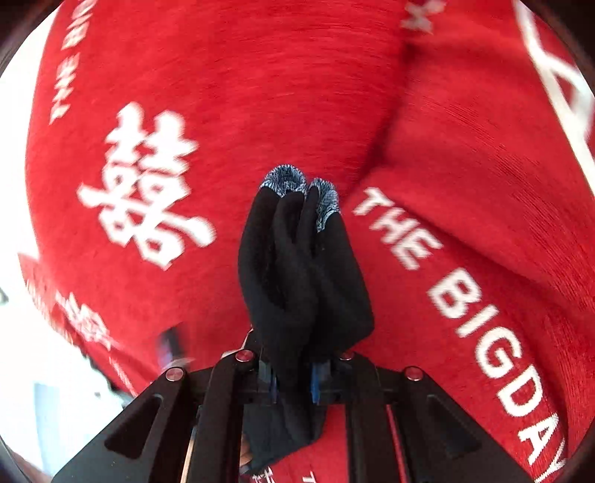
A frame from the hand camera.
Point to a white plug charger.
I'd need a view that shows the white plug charger, and this one doesn't.
Does the photo show a red printed cloth? Answer yes or no.
Yes.
please estimate depth for the spot at pixel (353, 176)
In inches, please. No need to be exact. Use a full sentence.
The spot at pixel (353, 176) lies at roughly 9 inches from the camera.
How far off is the spot at pixel (347, 334) from whoever took this picture? In inches, please. No need to be exact. Use a full sentence.
The distance from the camera to the spot at pixel (347, 334) is 3 inches.
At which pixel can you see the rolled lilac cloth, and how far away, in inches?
I don't see any rolled lilac cloth in this image.
